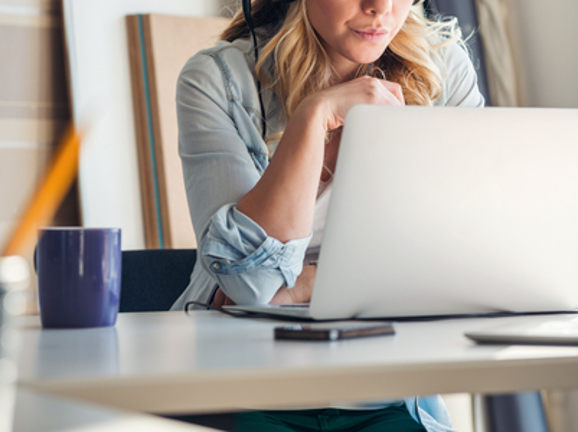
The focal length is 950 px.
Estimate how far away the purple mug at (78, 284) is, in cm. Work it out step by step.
Opposite edges: (78, 227), (78, 328)
Real size ≈ 11.0 cm
Size in the image = 328 − 227 = 101 px
Depth = focal length × real size ÷ size in the image = 950 × 11.0 ÷ 101 = 103.5 cm
